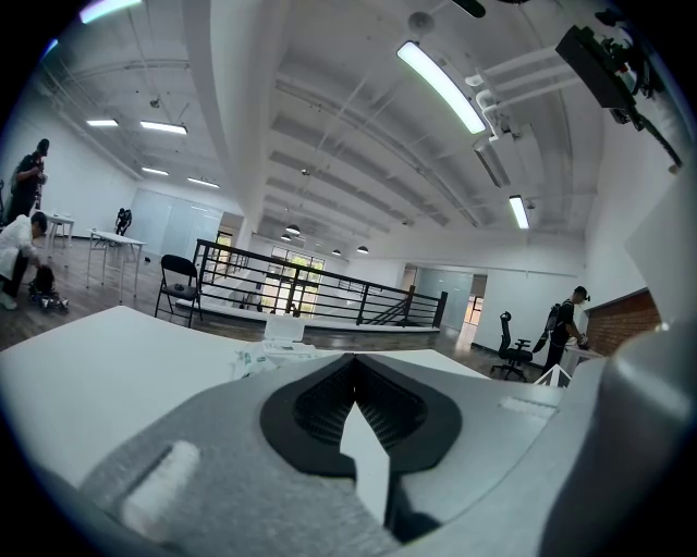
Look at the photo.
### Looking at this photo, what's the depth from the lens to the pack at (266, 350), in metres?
0.267 metres

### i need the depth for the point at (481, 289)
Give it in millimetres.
4734 millimetres

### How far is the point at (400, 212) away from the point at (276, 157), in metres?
4.200 metres

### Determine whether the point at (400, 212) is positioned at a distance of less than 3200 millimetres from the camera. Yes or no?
no

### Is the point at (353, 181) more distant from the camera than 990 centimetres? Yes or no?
no

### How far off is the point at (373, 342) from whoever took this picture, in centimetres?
275.5 centimetres

